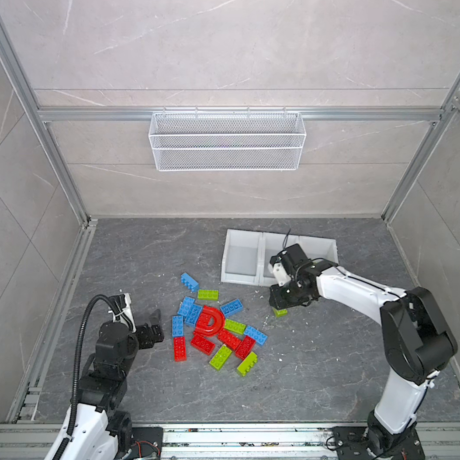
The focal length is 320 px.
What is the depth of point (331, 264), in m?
0.707
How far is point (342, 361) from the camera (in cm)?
88.5
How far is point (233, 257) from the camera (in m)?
1.121
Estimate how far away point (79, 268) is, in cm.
110.1
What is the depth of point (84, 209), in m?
1.238
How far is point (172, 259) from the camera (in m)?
1.104
